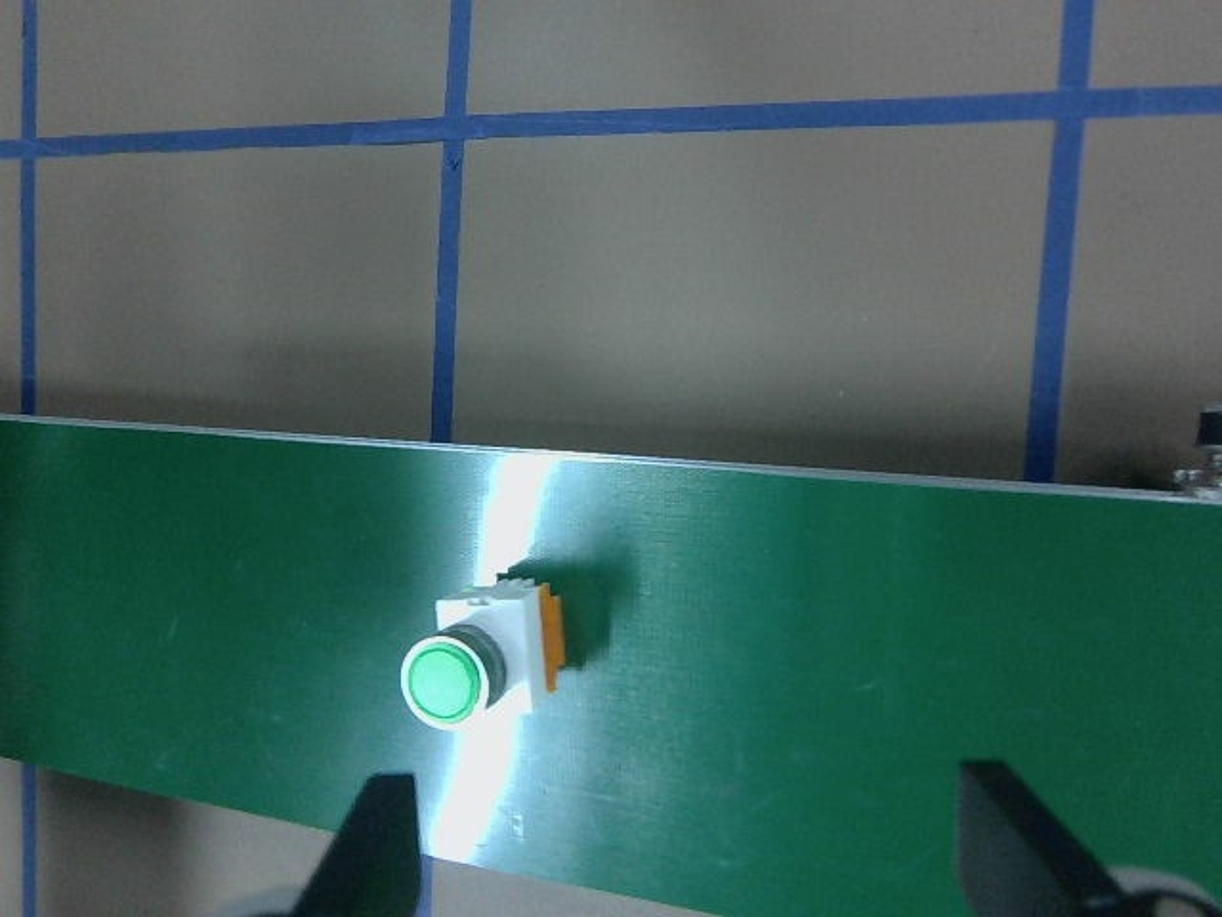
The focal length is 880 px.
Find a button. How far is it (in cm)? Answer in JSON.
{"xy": [470, 667], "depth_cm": 27.0}
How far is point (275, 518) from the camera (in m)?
0.338
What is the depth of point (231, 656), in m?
0.346
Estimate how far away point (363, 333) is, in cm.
40.1
